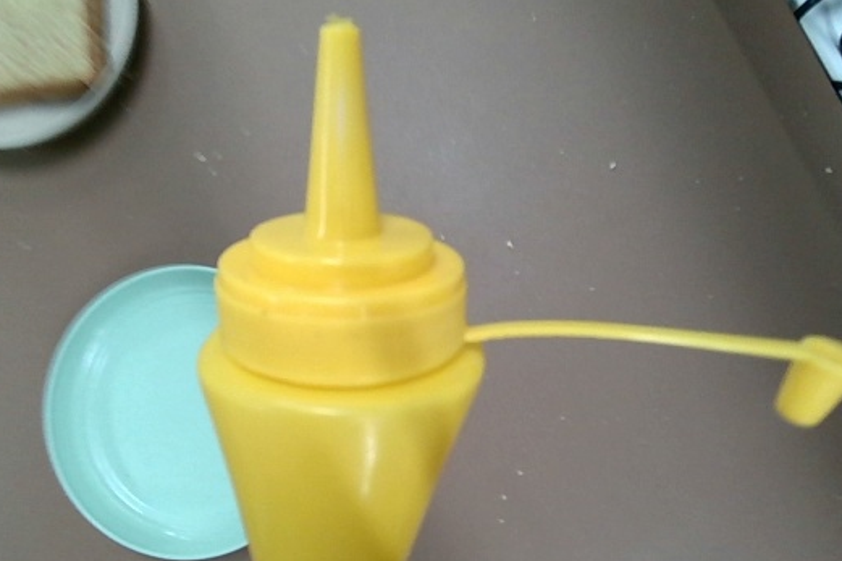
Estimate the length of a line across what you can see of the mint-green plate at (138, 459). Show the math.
Actual span ~ 18.8 cm
Edges: (121, 281), (152, 554)
Apparent span = sqrt((152 - 121)**2 + (554 - 281)**2) = 275 px
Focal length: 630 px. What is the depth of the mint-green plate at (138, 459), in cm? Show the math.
Depth = focal length * actual span / apparent span = 630 * 18.8 / 275 = 43.1 cm
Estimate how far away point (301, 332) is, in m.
0.082
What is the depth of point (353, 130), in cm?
8.6
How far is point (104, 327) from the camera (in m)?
0.443
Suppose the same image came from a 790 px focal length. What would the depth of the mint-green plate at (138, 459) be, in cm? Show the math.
Depth = focal length * actual span / apparent span = 790 * 18.8 / 275 = 54.0 cm
